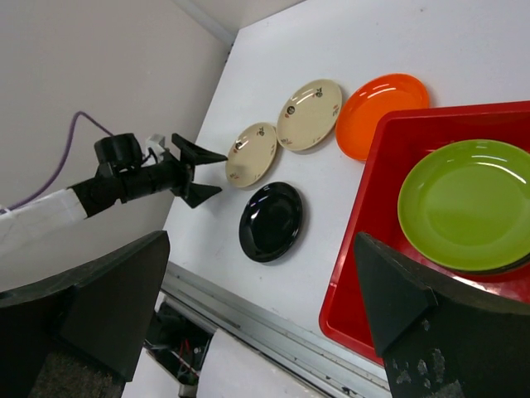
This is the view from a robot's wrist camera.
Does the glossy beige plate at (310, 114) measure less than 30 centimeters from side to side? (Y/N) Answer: Y
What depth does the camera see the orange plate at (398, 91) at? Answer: 50.4 centimeters
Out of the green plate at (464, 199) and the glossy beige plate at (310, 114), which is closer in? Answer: The green plate
